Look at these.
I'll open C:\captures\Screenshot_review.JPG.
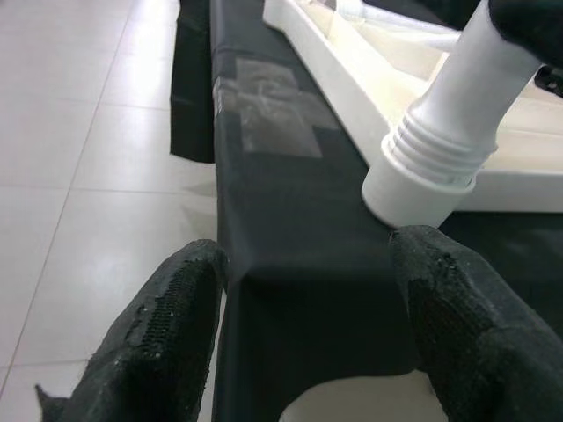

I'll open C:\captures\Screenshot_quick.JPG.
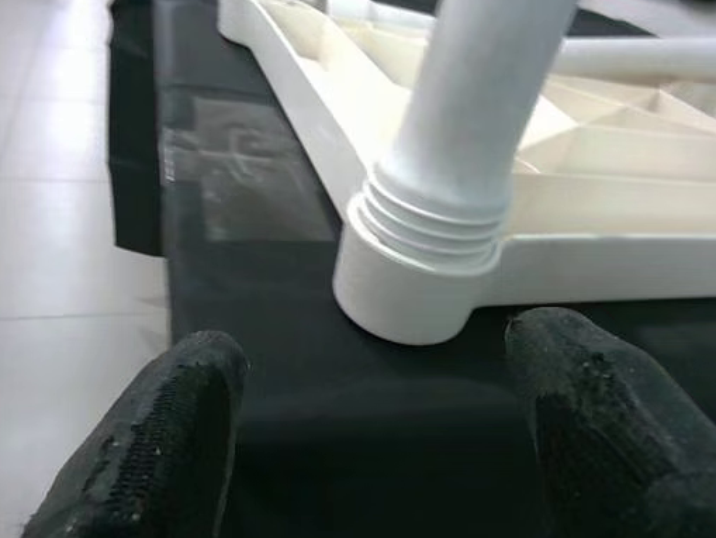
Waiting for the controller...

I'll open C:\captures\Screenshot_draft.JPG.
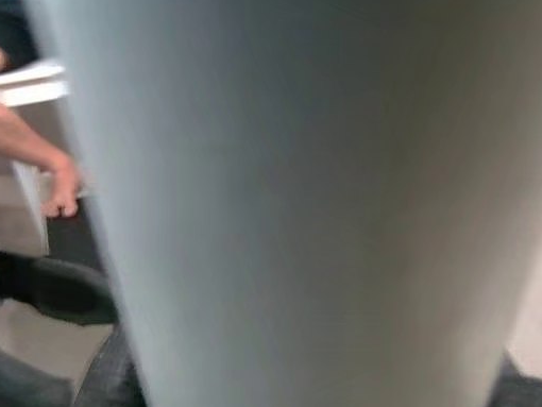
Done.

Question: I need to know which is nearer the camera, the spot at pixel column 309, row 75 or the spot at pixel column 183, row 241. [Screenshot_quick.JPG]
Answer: The spot at pixel column 183, row 241.

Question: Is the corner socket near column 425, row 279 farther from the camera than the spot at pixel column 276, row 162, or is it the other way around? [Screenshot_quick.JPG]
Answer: The spot at pixel column 276, row 162.

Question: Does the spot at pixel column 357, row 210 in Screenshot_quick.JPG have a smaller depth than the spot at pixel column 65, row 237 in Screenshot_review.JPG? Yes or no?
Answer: Yes.

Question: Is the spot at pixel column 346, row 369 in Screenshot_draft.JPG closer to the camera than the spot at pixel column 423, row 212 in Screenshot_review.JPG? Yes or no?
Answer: Yes.

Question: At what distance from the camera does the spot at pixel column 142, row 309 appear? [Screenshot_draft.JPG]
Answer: 7 cm.

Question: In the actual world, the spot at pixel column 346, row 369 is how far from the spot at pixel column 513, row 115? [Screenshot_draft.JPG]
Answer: 4 cm.

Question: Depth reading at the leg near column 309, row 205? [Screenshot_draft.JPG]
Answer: 5 cm.

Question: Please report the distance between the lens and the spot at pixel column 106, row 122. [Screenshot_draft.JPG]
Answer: 7 cm.

